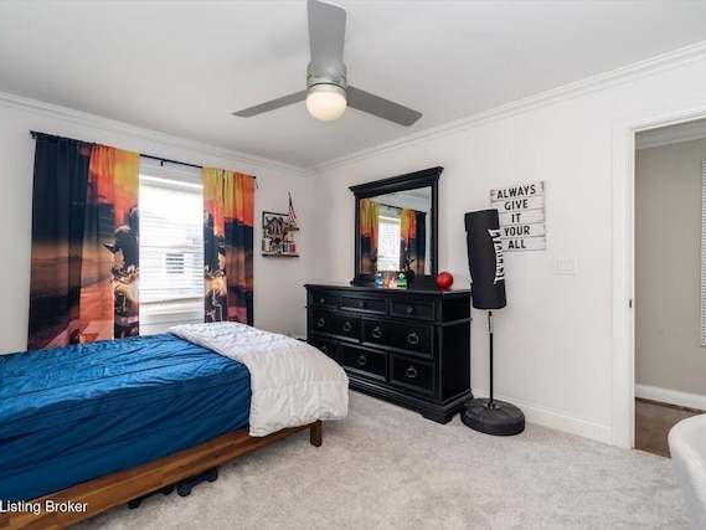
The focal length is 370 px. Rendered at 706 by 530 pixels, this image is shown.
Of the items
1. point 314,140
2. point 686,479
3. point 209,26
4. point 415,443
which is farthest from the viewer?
point 314,140

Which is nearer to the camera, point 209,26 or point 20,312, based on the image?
point 209,26

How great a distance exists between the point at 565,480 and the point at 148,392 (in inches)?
92.4

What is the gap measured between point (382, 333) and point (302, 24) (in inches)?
96.1

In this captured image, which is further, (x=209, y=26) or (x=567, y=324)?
(x=567, y=324)

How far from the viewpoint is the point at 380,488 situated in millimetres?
2090

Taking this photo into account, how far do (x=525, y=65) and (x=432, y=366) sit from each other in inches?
89.6

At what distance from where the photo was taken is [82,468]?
163 cm

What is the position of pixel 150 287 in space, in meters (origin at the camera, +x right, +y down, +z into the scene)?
(-1.99, 0.22, 3.62)

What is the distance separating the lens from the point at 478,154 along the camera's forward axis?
3.34 metres

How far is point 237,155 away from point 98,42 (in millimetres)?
2106

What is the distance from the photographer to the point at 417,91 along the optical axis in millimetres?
2830

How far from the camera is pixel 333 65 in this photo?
1706 millimetres

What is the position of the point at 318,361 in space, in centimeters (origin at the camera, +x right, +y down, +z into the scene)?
(-23, 64, 248)

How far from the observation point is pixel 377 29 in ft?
6.82

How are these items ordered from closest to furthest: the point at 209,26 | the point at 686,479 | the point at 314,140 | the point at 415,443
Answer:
the point at 686,479 → the point at 209,26 → the point at 415,443 → the point at 314,140

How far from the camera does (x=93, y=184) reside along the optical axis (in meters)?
3.21

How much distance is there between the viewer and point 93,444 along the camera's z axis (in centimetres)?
167

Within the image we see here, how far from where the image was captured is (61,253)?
9.95 ft

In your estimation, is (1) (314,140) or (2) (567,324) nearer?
(2) (567,324)

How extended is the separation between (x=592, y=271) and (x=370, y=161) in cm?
248

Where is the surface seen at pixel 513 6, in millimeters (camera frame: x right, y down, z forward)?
(817, -1320, 1928)

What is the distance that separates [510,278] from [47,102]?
4.04m
